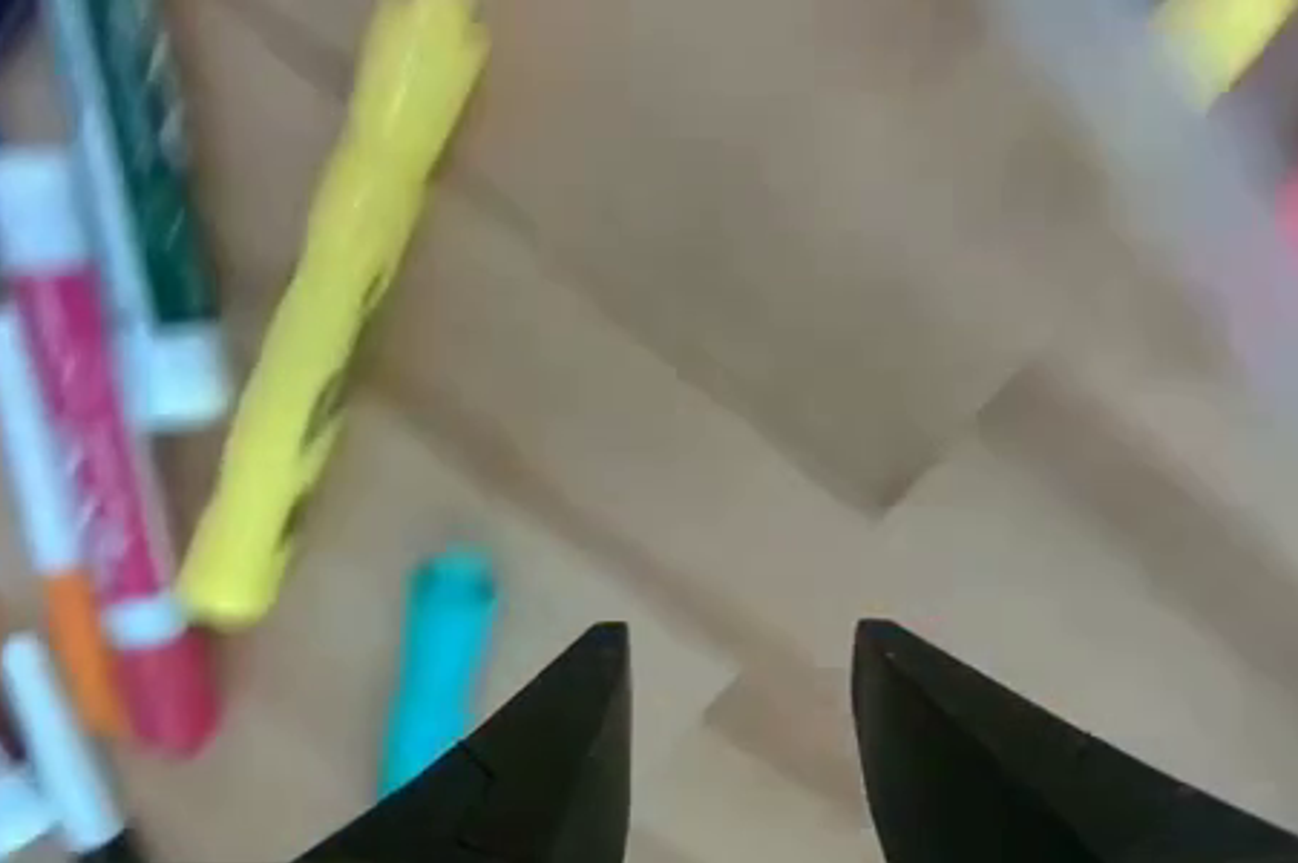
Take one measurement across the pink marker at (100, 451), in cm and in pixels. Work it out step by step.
Actual span: about 12.0 cm
Endpoints: (16, 152), (187, 755)
Span in pixels = sqrt((187 - 16)^2 + (755 - 152)^2) = 627 px
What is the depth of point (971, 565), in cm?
18.6
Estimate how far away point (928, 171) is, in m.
0.16
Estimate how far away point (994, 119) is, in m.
0.16
